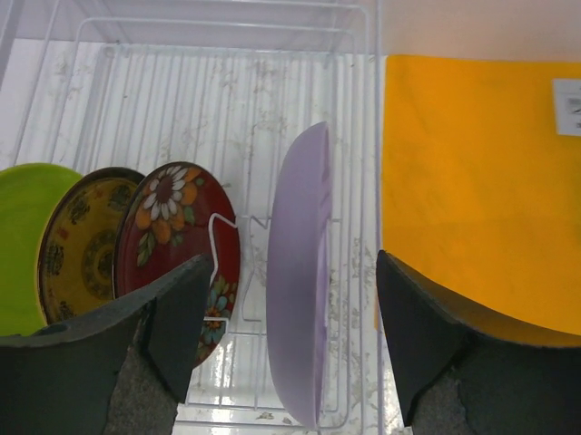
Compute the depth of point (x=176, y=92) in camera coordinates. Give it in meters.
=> 0.402 meters
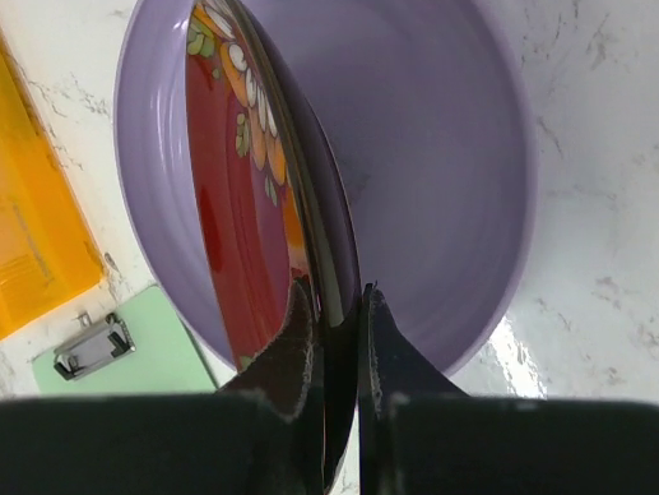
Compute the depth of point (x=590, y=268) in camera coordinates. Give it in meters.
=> 0.166 meters
